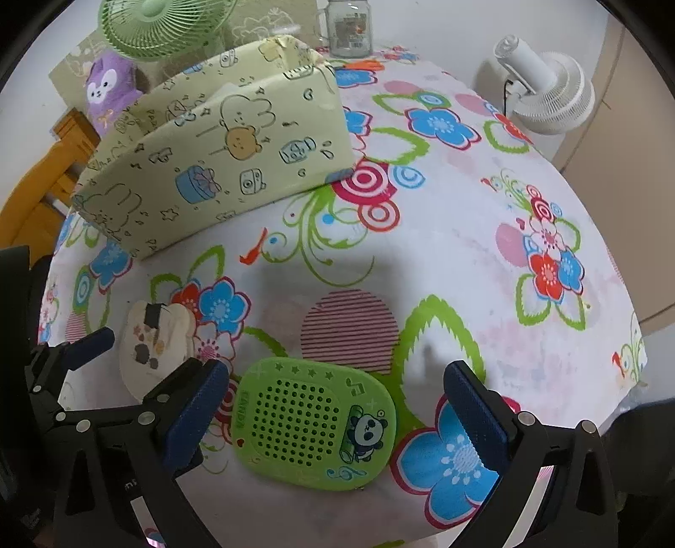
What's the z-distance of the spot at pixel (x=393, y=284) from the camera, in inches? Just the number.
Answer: 6.2
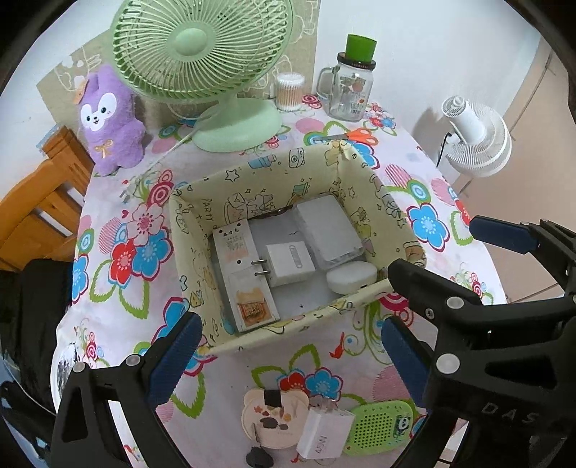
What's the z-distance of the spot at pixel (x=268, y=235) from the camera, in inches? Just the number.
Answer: 10.5
